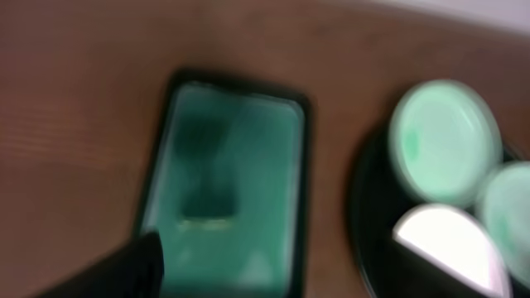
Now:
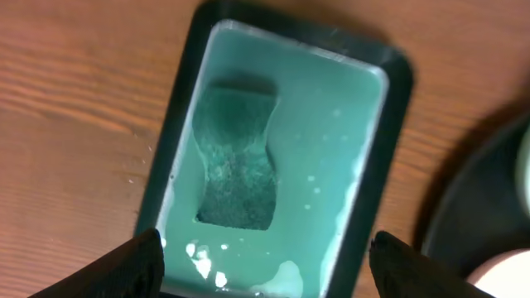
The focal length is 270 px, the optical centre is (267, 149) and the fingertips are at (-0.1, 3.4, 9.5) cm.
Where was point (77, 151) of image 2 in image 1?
[72, 189]
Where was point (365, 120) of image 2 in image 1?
[291, 138]
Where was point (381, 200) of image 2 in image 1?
[312, 195]
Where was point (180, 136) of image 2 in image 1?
[162, 162]
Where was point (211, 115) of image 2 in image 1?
[185, 141]
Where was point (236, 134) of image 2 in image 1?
[204, 153]
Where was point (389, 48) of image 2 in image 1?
[295, 89]
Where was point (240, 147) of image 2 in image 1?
[207, 161]
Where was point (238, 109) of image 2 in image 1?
[204, 135]
